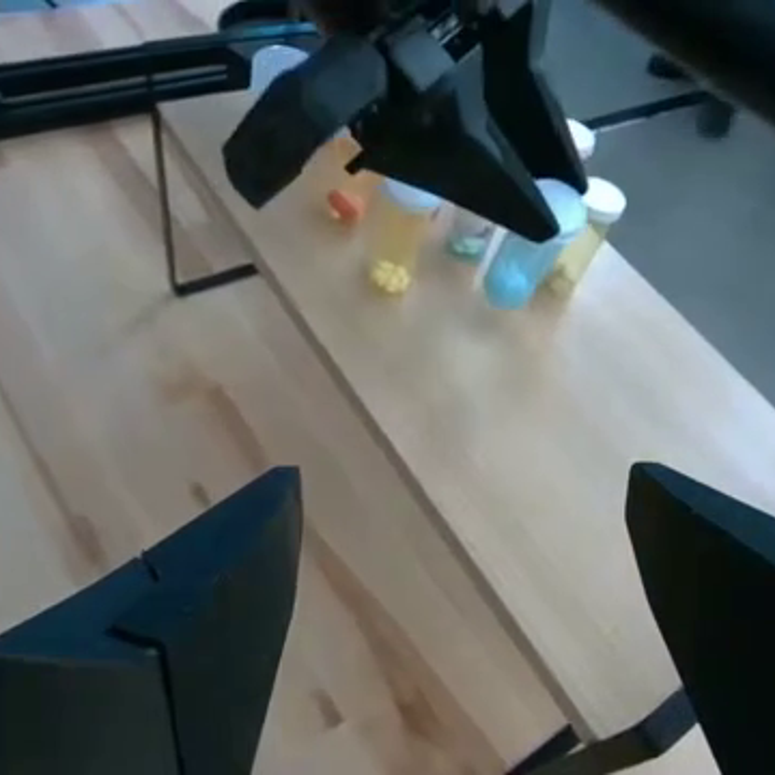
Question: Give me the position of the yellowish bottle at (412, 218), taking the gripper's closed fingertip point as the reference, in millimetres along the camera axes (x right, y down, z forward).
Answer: [-13, -93, 210]

